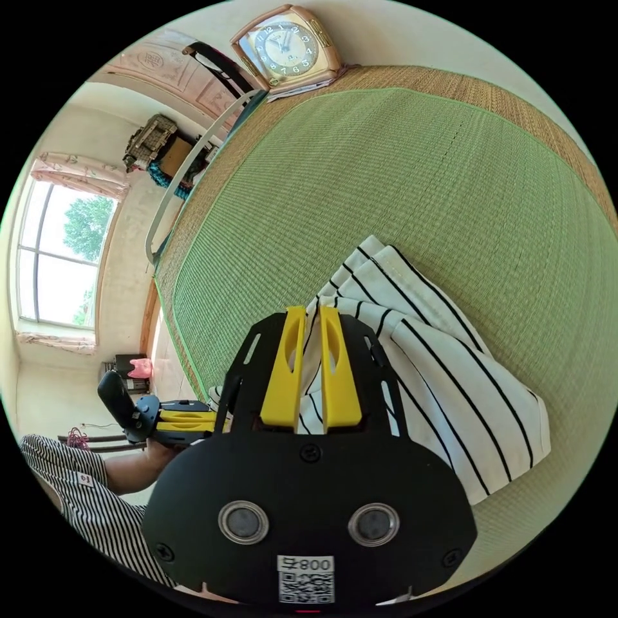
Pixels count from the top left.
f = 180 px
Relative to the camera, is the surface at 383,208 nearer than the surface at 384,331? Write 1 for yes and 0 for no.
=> 0
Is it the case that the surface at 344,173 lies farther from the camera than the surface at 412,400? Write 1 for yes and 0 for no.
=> 1
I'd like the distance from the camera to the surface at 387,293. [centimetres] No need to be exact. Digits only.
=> 14
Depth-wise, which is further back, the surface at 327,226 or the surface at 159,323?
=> surface at 159,323
